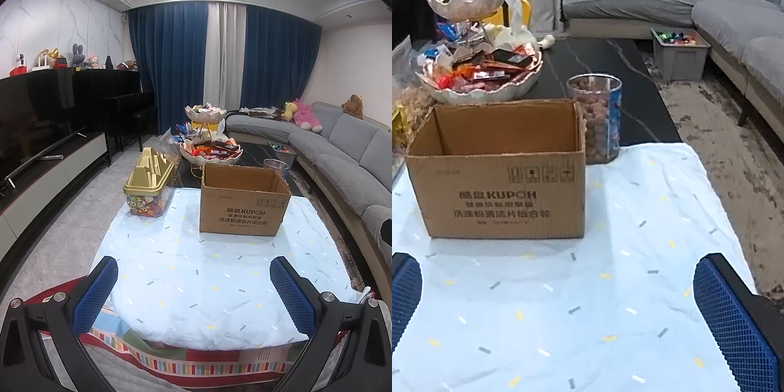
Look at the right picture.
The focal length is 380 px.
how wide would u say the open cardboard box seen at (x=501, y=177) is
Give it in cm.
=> 22.8
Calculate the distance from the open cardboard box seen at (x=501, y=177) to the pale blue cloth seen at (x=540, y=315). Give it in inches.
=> 7.0
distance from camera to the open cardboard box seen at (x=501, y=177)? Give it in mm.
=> 469
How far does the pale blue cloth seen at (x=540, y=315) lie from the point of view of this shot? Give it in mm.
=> 427
